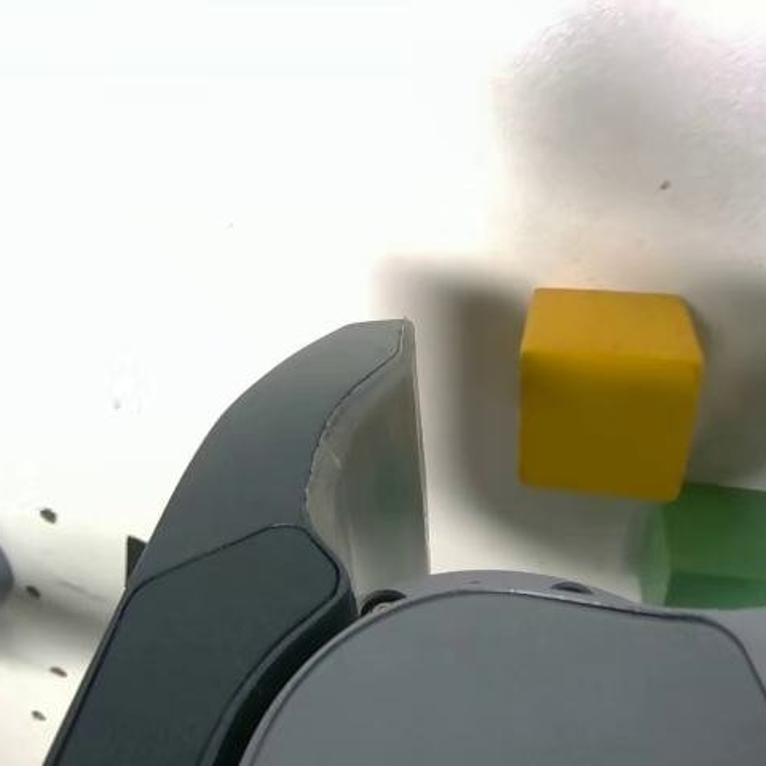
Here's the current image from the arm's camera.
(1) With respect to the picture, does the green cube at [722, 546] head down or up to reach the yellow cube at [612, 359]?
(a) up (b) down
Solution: a
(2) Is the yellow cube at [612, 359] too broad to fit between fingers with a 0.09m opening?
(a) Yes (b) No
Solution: b
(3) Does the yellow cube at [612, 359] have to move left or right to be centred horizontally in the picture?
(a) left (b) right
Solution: a
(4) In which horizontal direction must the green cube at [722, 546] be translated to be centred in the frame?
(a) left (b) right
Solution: a
